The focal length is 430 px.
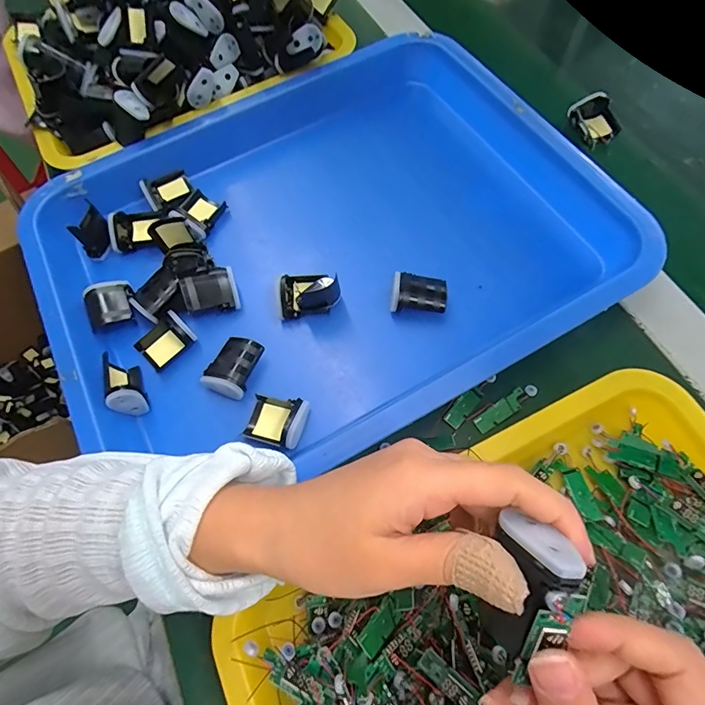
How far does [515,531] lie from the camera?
0.156m

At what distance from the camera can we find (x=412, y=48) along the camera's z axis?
41.1 cm

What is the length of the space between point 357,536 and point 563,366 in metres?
0.240

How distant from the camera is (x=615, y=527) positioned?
10.51 inches

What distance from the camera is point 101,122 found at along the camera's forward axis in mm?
398

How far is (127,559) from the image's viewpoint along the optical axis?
0.181 m

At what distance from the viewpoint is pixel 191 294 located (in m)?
0.331

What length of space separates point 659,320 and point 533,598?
10.95 inches

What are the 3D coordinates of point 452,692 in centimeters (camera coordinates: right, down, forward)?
(5.1, 17.4, 21.9)

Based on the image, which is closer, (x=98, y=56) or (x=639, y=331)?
(x=639, y=331)

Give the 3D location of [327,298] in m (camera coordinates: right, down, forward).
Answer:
(-0.019, -0.042, 0.334)

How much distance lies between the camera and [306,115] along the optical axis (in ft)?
1.396

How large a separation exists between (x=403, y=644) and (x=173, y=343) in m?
0.272

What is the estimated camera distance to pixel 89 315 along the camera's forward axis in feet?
1.125

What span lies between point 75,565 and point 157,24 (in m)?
0.431

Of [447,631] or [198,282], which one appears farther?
[198,282]

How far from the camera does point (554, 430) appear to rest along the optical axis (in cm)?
28.1

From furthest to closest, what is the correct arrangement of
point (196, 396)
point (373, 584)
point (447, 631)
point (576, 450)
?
point (196, 396), point (576, 450), point (447, 631), point (373, 584)

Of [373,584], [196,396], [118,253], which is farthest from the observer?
[118,253]

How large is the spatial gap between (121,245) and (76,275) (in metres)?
0.045

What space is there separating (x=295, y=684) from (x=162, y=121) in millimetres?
450

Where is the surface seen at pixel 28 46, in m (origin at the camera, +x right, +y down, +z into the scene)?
(-0.326, -0.307, 0.427)

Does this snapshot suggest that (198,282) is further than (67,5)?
No
